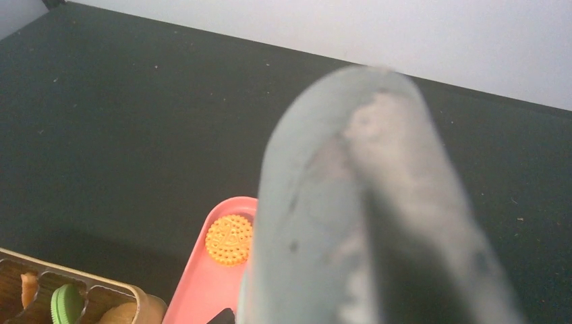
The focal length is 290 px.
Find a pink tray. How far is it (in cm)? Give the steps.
Pixel: (209, 283)
Opposite edges: (191, 253), (241, 274)
Apparent span = sqrt((241 - 191)^2 + (274 - 253)^2) = 54 px
True span ≈ 4.9 cm
Depth = focal length * true span / apparent span = 290 * 4.9 / 54 = 26.3 cm
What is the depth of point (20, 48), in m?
0.503
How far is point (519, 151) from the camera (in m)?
0.330
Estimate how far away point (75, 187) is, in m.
0.328
